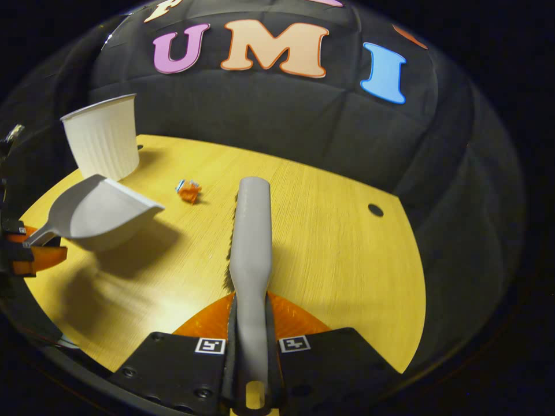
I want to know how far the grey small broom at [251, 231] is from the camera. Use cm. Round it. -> 13 cm
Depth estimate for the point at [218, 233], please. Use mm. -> 325 mm
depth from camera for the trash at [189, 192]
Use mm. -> 359 mm
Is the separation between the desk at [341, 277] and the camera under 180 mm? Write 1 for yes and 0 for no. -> 0
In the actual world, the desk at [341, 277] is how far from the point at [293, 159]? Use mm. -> 502 mm
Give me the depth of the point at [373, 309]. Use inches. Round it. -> 10 in
